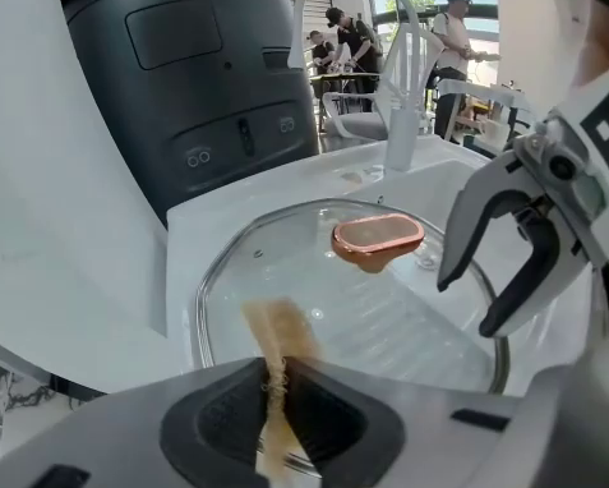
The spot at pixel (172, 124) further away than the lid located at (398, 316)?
Yes
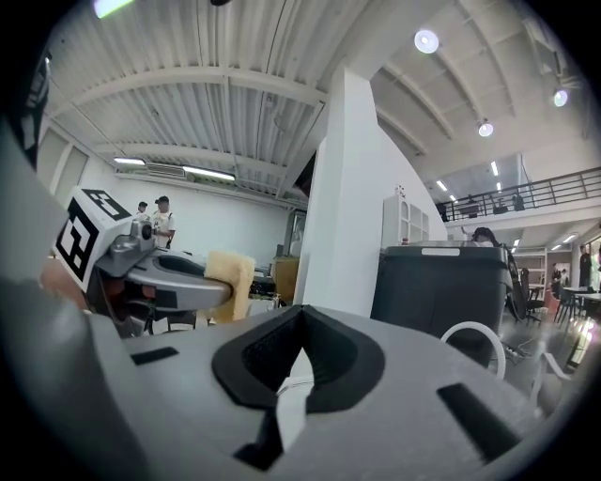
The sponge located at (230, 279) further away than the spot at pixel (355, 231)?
No
